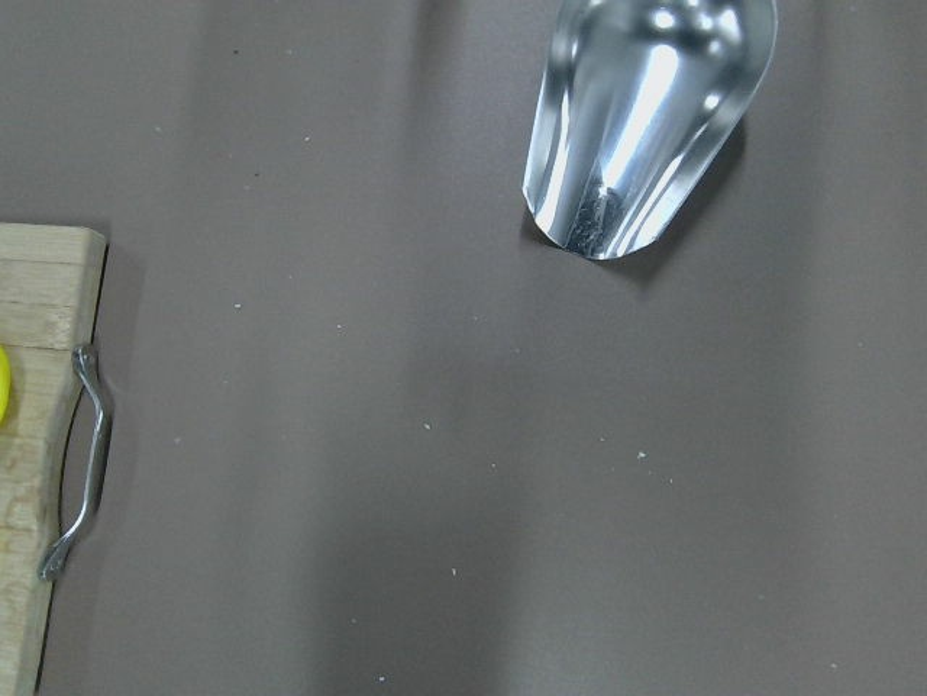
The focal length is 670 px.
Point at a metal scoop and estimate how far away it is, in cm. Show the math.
Pixel: (651, 118)
Endpoints: (537, 99), (726, 139)
Span in pixels = sqrt((726 - 537)**2 + (139 - 99)**2) = 193 px
Actual span ~ 8.8 cm
Distance = focal length * actual span / span in pixels = 670 * 8.8 / 193 = 30.5 cm
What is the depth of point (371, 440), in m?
0.33
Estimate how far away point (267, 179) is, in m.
0.36
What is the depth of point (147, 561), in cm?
33.8
